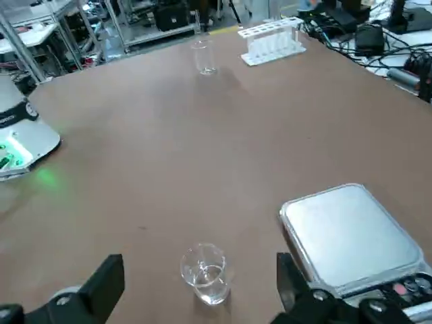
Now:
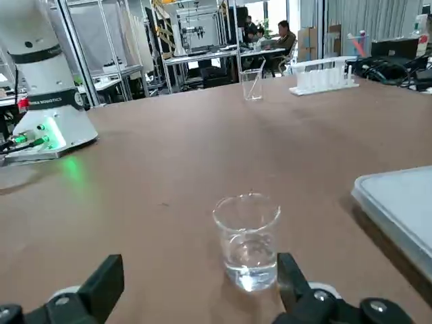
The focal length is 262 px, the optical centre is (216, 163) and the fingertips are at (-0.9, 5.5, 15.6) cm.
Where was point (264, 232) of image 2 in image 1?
[218, 266]
